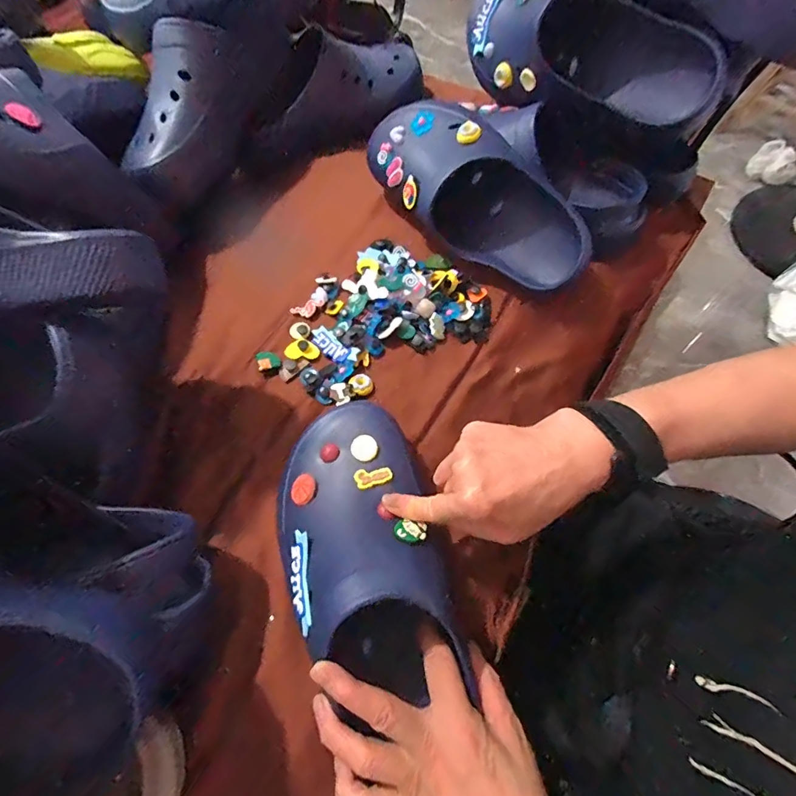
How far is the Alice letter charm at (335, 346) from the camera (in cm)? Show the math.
Opposite edges: (311, 331), (356, 361)
True size ≈ 5.6 cm
Size in the image = √((356 − 311)² + (361 − 331)²) = 54 px
Focal length ≈ 440 px
Depth = focal length × true size ÷ size in the image = 440 × 5.6 ÷ 54 = 45.6 cm
